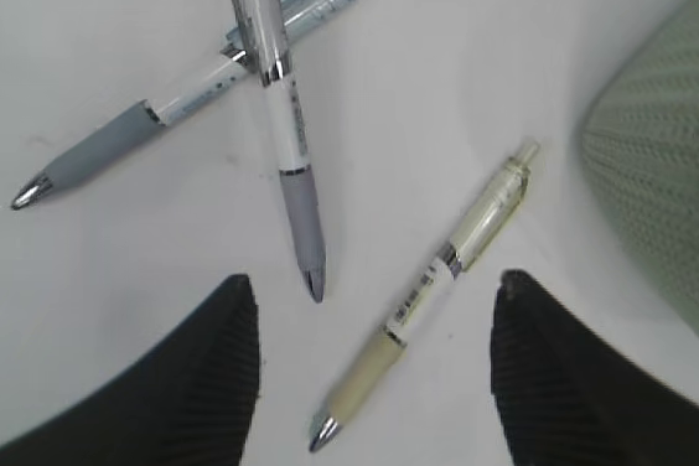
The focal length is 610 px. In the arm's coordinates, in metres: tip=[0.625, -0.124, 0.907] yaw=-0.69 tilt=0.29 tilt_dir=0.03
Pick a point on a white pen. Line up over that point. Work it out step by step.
White pen: at (275, 99)
Going straight down, the gripper lands at: (304, 166)
Gap right in the image ≈ -0.010 m
Gap up in the image ≈ 0.024 m
Image right, in the arm's axes = (cos(yaw), sin(yaw)) = (cos(-0.69), sin(-0.69)) = (0.771, -0.637)
Image up, in the arm's axes = (-sin(yaw), cos(yaw)) = (0.637, 0.771)
Move = gap right × image right + gap up × image up = -0.010 × (0.771, -0.637) + 0.024 × (0.637, 0.771) = (0.008, 0.025) m
Goal = tip + move = (0.625, -0.124) + (0.008, 0.025) = (0.633, -0.099) m
Distance to move = √(0.008² + 0.025²) = 0.026 m
Lined up to begin with (within 0.02 m)? 0.026 ≥ 0.02, so no
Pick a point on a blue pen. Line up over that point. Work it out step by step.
Blue pen: at (185, 93)
Going straight down, the gripper lands at: (304, 166)
Gap right in the image ≈ -0.039 m
Gap up in the image ≈ 0.026 m
Image right, in the arm's axes = (cos(yaw), sin(yaw)) = (cos(-0.69), sin(-0.69)) = (0.771, -0.637)
Image up, in the arm's axes = (-sin(yaw), cos(yaw)) = (0.637, 0.771)
Move = gap right × image right + gap up × image up = -0.039 × (0.771, -0.637) + 0.026 × (0.637, 0.771) = (-0.014, 0.045) m
Goal = tip + move = (0.625, -0.124) + (-0.014, 0.045) = (0.611, -0.079) m
Distance to move = √((-0.014)² + 0.045²) = 0.047 m
Lined up to begin with (within 0.02 m)? 0.047 ≥ 0.02, so no
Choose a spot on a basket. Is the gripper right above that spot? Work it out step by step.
Basket: at (687, 187)
Going straight down, the gripper lands at: (304, 166)
Gap right in the image ≈ 0.101 m
Gap up in the image ≈ 0.005 m (as if seen from straight overhead; perspective puts the point's pixel below the landing spot)
Image right, in the arm's axes = (cos(yaw), sin(yaw)) = (cos(-0.69), sin(-0.69)) = (0.771, -0.637)
Image up, in the arm's axes = (-sin(yaw), cos(yaw)) = (0.637, 0.771)
Move = gap right × image right + gap up × image up = 0.101 × (0.771, -0.637) + 0.005 × (0.637, 0.771) = (0.081, -0.060) m
Goal = tip + move = (0.625, -0.124) + (0.081, -0.060) = (0.706, -0.184) m
Distance to move = √(0.081² + (-0.060)²) = 0.101 m
Lined up (within 0.02 m)? 0.101 ≥ 0.02, so no
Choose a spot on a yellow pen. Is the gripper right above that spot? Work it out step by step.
Yellow pen: at (433, 285)
Going straight down, the gripper lands at: (304, 166)
Gap right in the image ≈ 0.049 m
Gap up in the image ≈ -0.052 m
Image right, in the arm's axes = (cos(yaw), sin(yaw)) = (cos(-0.69), sin(-0.69)) = (0.771, -0.637)
Image up, in the arm's axes = (-sin(yaw), cos(yaw)) = (0.637, 0.771)
Move = gap right × image right + gap up × image up = 0.049 × (0.771, -0.637) + (-0.052) × (0.637, 0.771) = (0.005, -0.071) m
Goal = tip + move = (0.625, -0.124) + (0.005, -0.071) = (0.630, -0.195) m
Distance to move = √(0.005² + (-0.071)²) = 0.071 m
Lined up (within 0.02 m)? 0.071 ≥ 0.02, so no
